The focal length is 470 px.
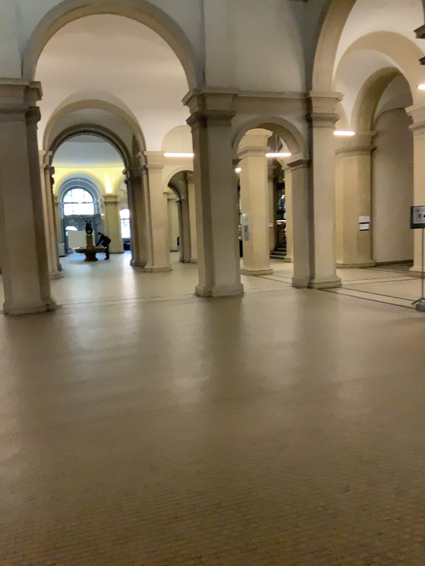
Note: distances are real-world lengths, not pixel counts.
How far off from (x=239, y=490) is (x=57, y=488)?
3.61 feet

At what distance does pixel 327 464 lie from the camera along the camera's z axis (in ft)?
9.92

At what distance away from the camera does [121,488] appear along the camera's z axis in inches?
111

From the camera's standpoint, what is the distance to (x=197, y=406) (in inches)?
160

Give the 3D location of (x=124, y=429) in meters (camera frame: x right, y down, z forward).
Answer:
(-0.68, 1.19, 3.66)

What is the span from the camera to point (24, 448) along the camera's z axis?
3.40 m

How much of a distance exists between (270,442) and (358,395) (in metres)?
1.19

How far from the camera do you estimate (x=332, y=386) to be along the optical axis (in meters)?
4.40

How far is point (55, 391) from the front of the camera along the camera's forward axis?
14.9ft

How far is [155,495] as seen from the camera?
9.02ft

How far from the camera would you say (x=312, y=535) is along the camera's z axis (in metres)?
2.36

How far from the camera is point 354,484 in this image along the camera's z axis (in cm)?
278

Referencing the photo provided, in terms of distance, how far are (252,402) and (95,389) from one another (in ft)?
5.12

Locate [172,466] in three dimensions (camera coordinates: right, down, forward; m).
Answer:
(-0.25, 1.24, 3.07)

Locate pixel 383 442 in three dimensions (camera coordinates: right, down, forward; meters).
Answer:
(1.20, 1.16, 3.29)
